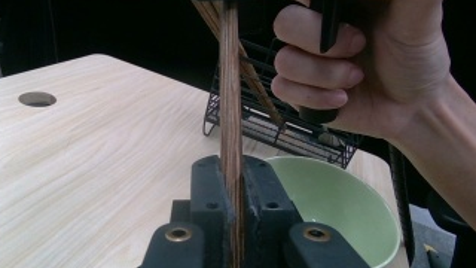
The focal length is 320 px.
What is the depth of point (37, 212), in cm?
29.3
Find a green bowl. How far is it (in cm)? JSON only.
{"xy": [336, 201], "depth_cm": 29.2}
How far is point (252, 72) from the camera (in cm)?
42.4
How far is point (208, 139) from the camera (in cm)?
47.8
